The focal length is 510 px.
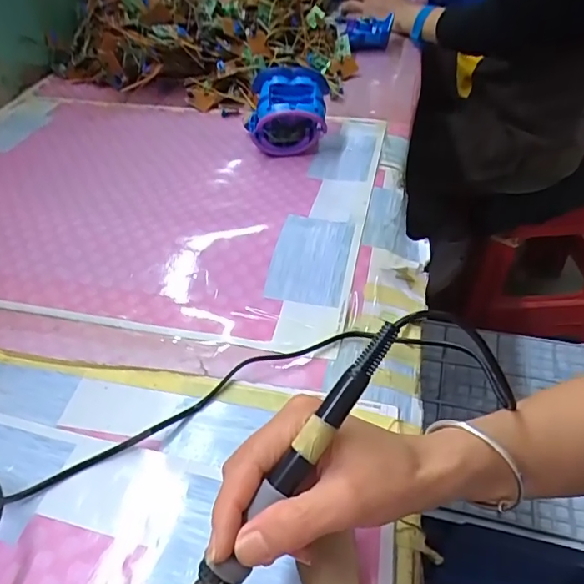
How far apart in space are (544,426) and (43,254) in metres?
0.451

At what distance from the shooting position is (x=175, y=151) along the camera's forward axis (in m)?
0.627

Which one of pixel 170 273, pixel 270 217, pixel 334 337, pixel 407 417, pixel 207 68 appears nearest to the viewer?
pixel 407 417

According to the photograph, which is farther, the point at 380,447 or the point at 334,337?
the point at 334,337

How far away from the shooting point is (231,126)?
67.2cm

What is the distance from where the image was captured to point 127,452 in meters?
0.351

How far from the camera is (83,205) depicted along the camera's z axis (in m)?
0.537

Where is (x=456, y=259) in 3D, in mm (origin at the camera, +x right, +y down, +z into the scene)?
(402, -80, 1243)

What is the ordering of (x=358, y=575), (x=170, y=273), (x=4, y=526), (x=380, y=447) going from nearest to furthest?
(x=380, y=447)
(x=358, y=575)
(x=4, y=526)
(x=170, y=273)

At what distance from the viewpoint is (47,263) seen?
489 millimetres

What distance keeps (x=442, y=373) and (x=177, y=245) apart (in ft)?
2.113

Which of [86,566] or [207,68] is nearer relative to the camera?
[86,566]

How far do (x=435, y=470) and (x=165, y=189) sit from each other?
1.382ft

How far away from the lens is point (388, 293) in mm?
453

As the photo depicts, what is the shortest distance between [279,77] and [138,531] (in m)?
0.492

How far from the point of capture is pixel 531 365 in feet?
3.130

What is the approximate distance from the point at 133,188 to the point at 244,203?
12.9cm

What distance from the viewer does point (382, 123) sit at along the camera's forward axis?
66.0 cm

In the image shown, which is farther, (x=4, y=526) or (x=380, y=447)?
(x=4, y=526)

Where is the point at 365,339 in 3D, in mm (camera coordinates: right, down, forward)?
(61, 39, 420)

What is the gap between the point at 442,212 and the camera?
1.107 meters

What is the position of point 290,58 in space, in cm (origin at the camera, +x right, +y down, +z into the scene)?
(-0.2, -33.7, 73.6)

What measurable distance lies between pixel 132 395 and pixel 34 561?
0.121 metres
